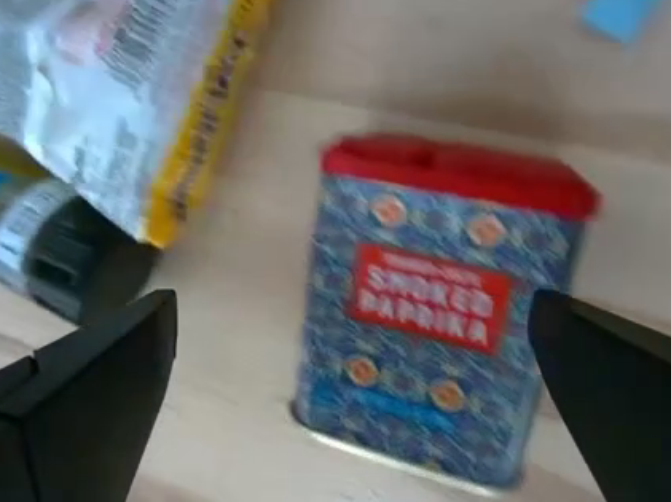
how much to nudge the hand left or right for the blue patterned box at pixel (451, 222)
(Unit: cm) Measured left/right from the fingertips, the blue patterned box at pixel (451, 222) sits 2.2cm to the right.
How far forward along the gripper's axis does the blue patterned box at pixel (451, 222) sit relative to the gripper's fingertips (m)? To be level with the blue patterned box at pixel (451, 222), the gripper must still advance 0.014m.
